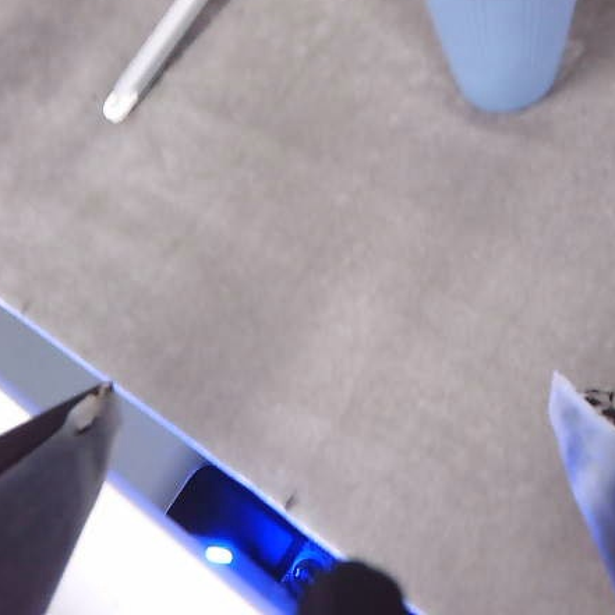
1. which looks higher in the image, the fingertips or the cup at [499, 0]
the cup at [499, 0]
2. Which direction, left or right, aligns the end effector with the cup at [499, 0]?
right
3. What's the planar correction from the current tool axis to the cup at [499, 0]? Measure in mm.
67 mm to the right, 85 mm up
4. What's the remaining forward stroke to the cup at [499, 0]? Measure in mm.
about 172 mm
